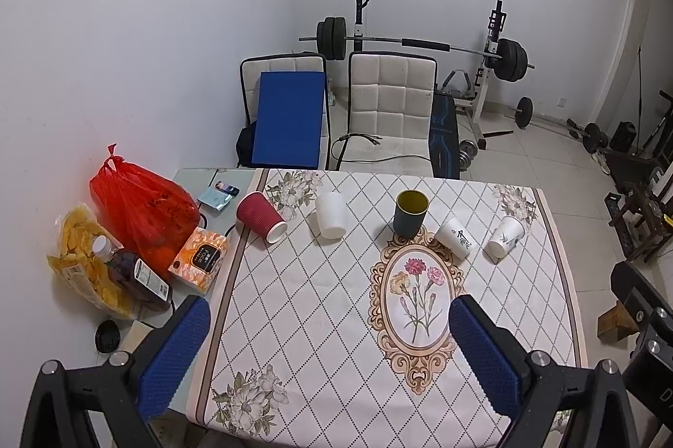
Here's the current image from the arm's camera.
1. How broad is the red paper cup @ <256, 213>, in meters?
0.07 m.
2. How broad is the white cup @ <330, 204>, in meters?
0.07 m.
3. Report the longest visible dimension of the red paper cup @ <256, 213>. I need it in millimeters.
134 mm.
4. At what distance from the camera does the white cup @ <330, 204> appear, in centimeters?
69 cm.
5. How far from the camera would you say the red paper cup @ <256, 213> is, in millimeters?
674 mm.
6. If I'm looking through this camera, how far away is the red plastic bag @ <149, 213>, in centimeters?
59 cm.
